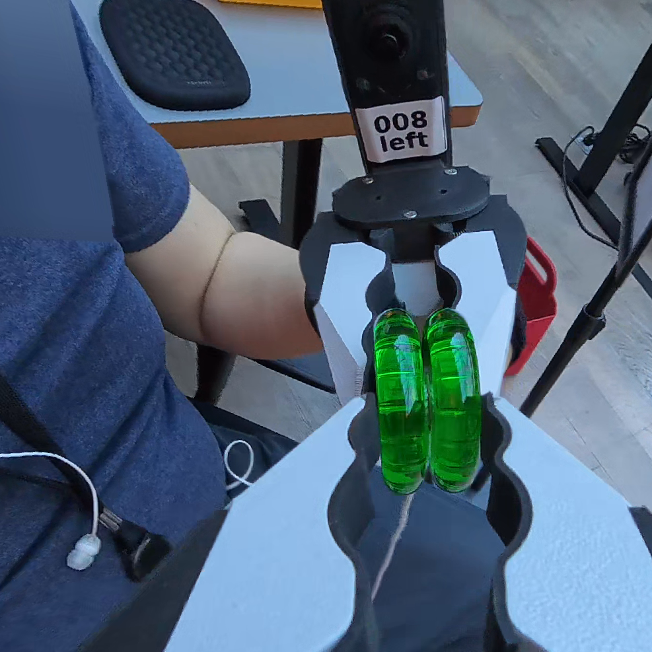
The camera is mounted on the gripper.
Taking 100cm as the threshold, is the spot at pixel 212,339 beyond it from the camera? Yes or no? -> no
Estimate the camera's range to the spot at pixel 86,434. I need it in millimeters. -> 347mm
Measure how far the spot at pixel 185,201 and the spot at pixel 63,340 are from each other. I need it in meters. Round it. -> 0.15m
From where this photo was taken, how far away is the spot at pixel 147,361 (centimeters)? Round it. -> 40cm
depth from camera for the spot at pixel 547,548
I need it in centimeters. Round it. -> 7cm
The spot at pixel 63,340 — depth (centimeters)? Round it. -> 34cm
